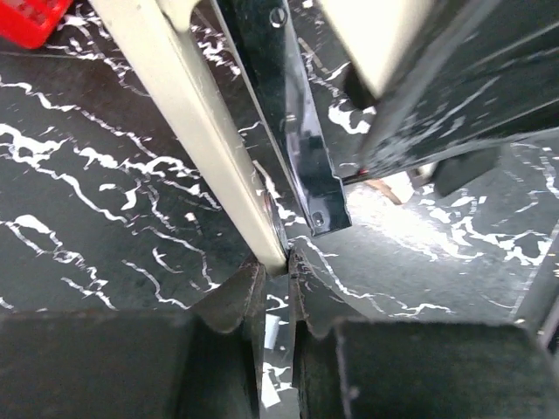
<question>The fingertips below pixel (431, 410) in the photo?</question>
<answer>No.</answer>
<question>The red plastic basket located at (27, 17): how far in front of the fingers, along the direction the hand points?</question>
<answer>0.163 m more.</answer>
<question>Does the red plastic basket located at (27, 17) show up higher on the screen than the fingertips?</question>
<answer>Yes.</answer>
